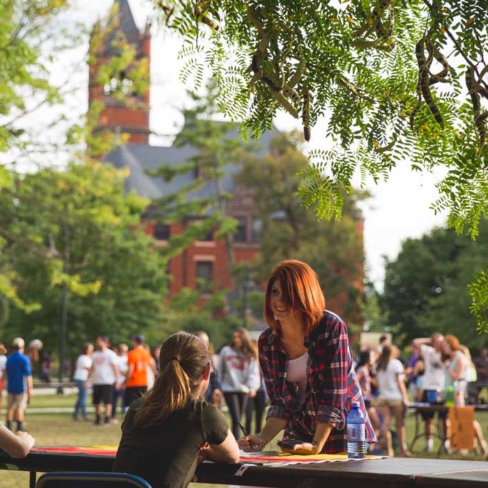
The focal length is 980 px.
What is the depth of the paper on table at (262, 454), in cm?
491.8
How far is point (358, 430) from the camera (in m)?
4.87
